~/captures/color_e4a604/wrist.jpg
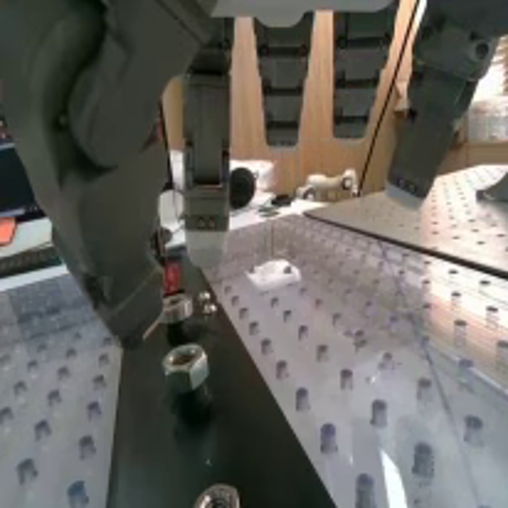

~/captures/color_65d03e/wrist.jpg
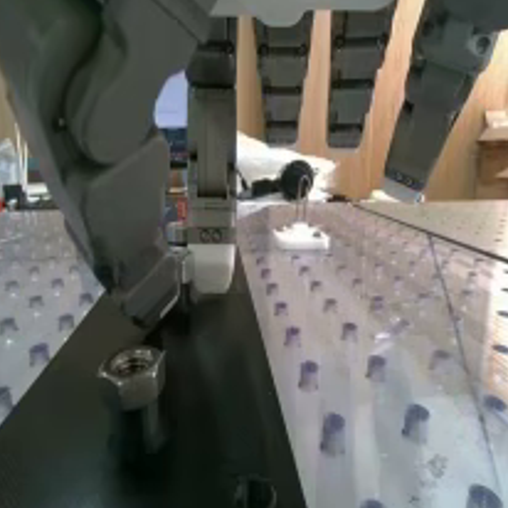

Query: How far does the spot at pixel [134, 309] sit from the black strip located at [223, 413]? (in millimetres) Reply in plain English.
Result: Around 34 millimetres, point to point.
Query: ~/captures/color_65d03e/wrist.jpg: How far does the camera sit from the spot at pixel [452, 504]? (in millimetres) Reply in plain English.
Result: The camera is 71 millimetres from the spot at pixel [452, 504].
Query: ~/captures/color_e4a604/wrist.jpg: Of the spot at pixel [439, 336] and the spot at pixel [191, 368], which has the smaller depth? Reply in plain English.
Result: The spot at pixel [191, 368], it seems.
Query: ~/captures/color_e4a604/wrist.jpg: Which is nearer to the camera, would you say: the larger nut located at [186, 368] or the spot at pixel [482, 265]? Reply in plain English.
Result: The larger nut located at [186, 368] is in front.
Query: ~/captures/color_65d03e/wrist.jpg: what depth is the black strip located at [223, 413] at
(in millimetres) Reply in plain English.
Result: About 86 millimetres from the camera.
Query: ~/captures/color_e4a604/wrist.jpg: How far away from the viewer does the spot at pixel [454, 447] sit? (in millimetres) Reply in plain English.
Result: Around 120 millimetres.
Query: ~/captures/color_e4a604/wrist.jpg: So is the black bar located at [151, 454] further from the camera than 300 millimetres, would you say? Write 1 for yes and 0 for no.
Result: 0
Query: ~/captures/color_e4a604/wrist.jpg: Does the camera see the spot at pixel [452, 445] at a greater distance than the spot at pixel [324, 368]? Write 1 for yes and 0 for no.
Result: 0
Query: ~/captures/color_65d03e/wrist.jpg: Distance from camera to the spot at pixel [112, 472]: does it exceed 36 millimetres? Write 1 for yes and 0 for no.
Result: 1
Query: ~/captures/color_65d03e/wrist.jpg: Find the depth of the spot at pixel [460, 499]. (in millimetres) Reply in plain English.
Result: Roughly 71 millimetres.
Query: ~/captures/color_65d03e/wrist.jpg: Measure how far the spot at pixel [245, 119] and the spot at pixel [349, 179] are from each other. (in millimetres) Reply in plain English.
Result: Estimated: 941 millimetres.
